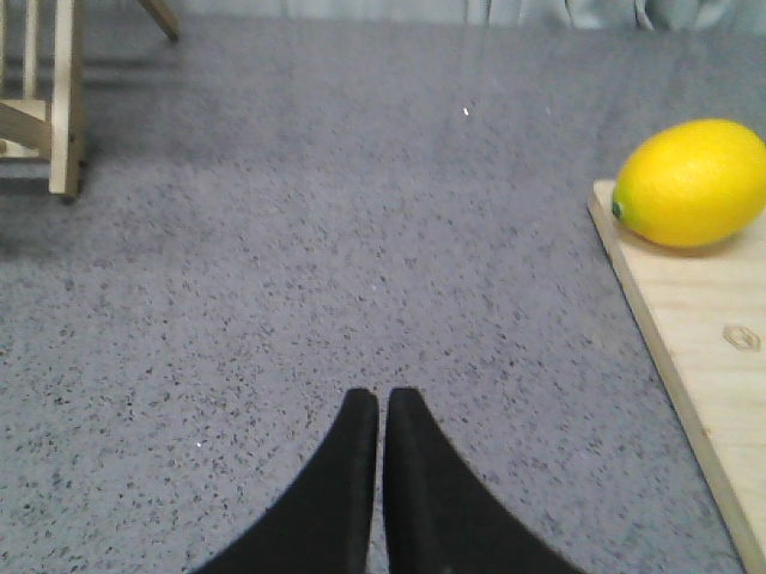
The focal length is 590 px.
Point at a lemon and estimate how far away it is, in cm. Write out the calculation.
Location: (689, 188)
Edge pixels: (688, 122), (688, 245)
Span in the image = 245 - 122 = 123 px
Physical span: about 6.8 cm
Depth = focal length * physical span / span in the image = 590 * 6.8 / 123 = 32.6 cm
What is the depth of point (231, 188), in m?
0.415
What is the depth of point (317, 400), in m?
0.283
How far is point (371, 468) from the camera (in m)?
0.092
